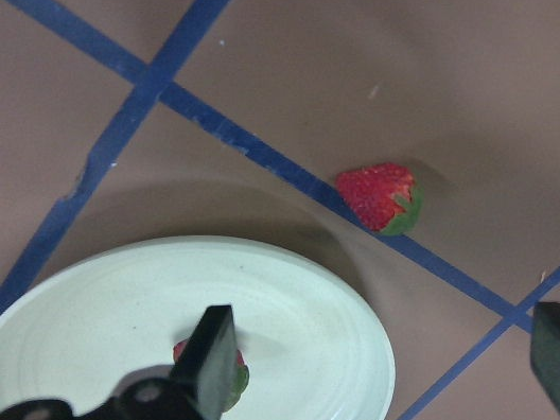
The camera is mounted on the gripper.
What's the camera depth reading for the plate at x=107, y=319?
(1) 10.2 cm (2) 15.3 cm (3) 22.7 cm

(3) 22.7 cm

What's the camera depth reading for the strawberry at x=380, y=192?
(1) 80.8 cm (2) 40.7 cm (3) 20.5 cm (4) 160.2 cm

(3) 20.5 cm

In the gripper's frame, what's the up/down move from the current aim to the strawberry at x=380, y=192?
(1) 2.7 cm up (2) 2.7 cm down

(1) 2.7 cm up

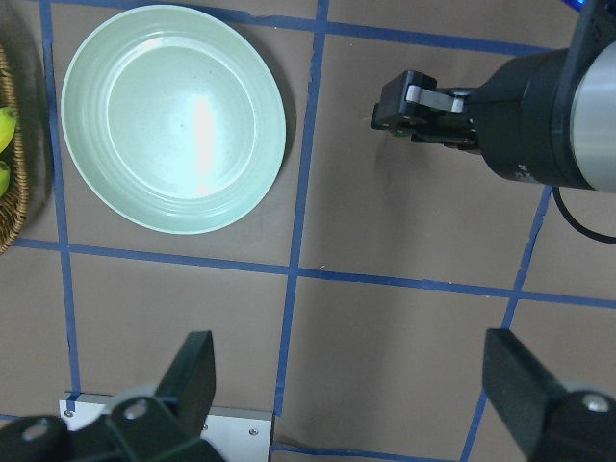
What's the camera depth reading for the plate at x=171, y=113?
(1) 196.0 cm (2) 40.9 cm (3) 89.5 cm (4) 18.7 cm

(2) 40.9 cm

In the gripper's frame, what's the up/down move from the current aim to the plate at x=171, y=113?
(1) 9.0 cm down (2) 9.0 cm up

(2) 9.0 cm up

